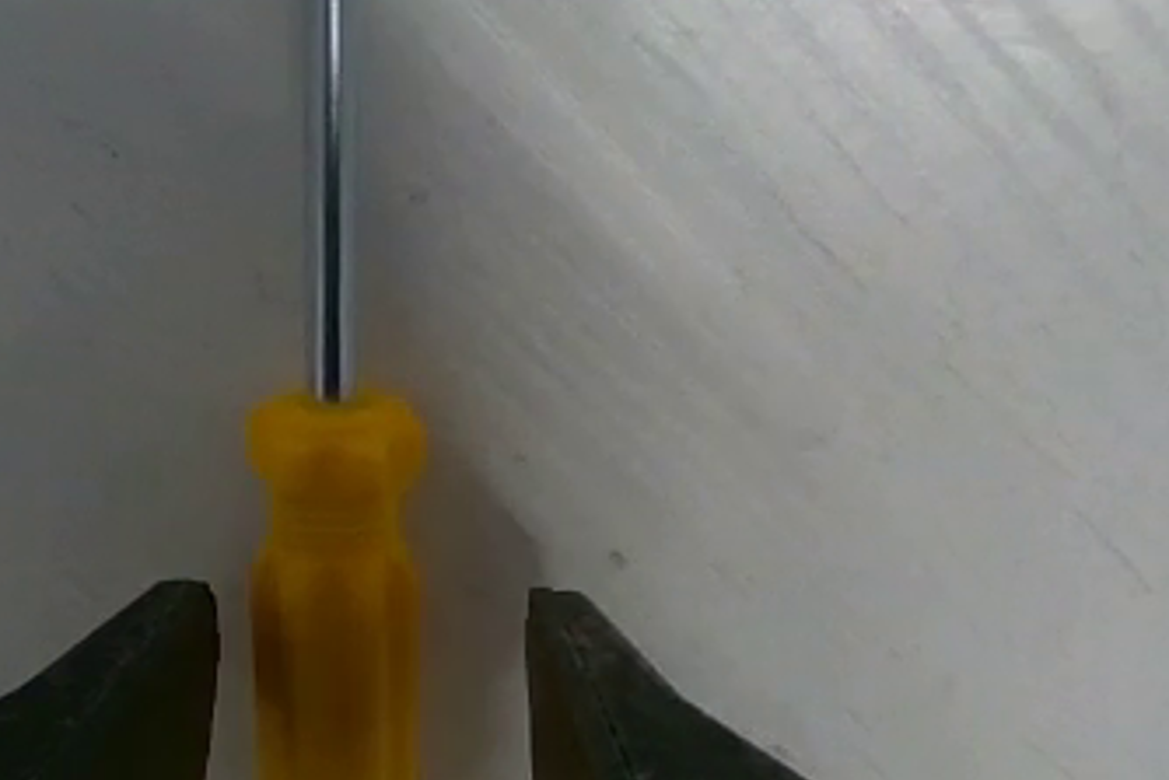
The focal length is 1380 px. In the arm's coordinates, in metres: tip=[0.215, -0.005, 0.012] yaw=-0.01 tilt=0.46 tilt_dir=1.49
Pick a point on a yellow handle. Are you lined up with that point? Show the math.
Yellow handle: pixel (337, 582)
Going straight down, the gripper lands at: (365, 618)
Offset right in the image: about -0.002 m
Offset up in the image: about 0.009 m
Image right, in the arm's axes = (cos(yaw), sin(yaw)) = (cos(-0.01), sin(-0.01)) = (1.000, -0.010)
Image up, in the arm's axes = (-sin(yaw), cos(yaw)) = (0.010, 1.000)
Move = offset right * image right + offset up * image up = -0.002 * (1.000, -0.010) + 0.009 * (0.010, 1.000) = (-0.002, 0.009) m
Goal = tip + move = (0.215, -0.005) + (-0.002, 0.009) = (0.213, 0.004) m
Length of the move = sqrt((-0.002)^2 + 0.009^2) = 0.009 m
Lined up (within 0.02 m)? 0.009 < 0.02, so yes
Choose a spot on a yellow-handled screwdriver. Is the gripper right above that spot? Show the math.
Yellow-handled screwdriver: pixel (337, 449)
Going straight down, the gripper lands at: (365, 618)
Offset right in the image: about -0.002 m
Offset up in the image: about 0.023 m
Image right, in the arm's axes = (cos(yaw), sin(yaw)) = (cos(-0.01), sin(-0.01)) = (1.000, -0.010)
Image up, in the arm's axes = (-sin(yaw), cos(yaw)) = (0.010, 1.000)
Move = offset right * image right + offset up * image up = -0.002 * (1.000, -0.010) + 0.023 * (0.010, 1.000) = (-0.002, 0.023) m
Goal = tip + move = (0.215, -0.005) + (-0.002, 0.023) = (0.213, 0.018) m
Length of the move = sqrt((-0.002)^2 + 0.023^2) = 0.023 m
Lined up (within 0.02 m)? 0.023 >= 0.02, so no
